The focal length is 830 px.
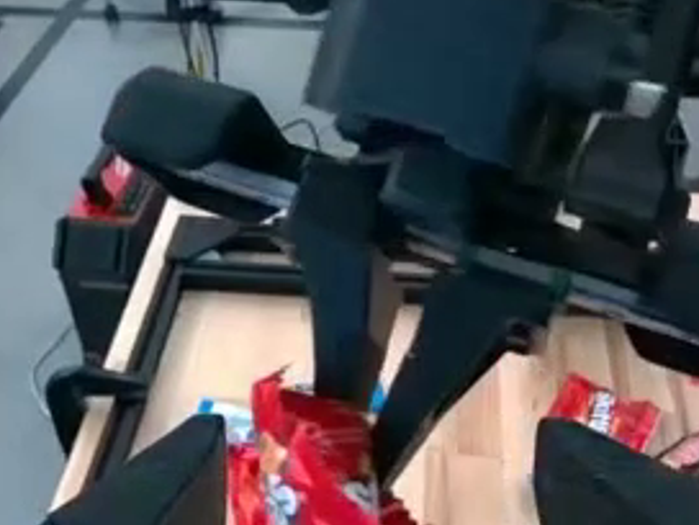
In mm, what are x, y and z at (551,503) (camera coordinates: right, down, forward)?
(24, 29, 99)

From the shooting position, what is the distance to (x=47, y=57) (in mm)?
2824

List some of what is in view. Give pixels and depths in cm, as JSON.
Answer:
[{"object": "packet", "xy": [327, 510], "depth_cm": 19.4}]

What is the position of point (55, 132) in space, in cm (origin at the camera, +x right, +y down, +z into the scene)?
(-88.5, -38.8, 248.0)

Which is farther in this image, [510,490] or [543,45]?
[510,490]

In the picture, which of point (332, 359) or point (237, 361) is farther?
point (237, 361)

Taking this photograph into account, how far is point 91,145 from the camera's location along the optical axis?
7.943 ft

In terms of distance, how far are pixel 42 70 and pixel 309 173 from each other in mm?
2804

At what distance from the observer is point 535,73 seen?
0.16m

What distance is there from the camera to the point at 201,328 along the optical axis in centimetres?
69.7

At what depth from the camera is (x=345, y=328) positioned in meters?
0.22

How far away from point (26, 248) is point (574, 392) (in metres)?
1.74

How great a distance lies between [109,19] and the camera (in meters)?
3.04

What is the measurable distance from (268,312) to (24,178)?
71.40 inches

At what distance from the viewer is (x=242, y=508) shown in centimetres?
56.2

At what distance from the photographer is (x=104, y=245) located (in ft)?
4.84

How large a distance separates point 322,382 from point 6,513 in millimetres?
1484

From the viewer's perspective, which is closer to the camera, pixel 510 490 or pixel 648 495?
pixel 648 495
